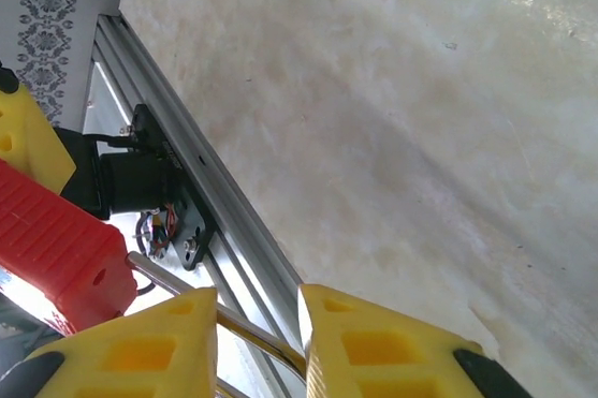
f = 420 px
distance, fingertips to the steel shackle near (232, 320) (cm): 0.7
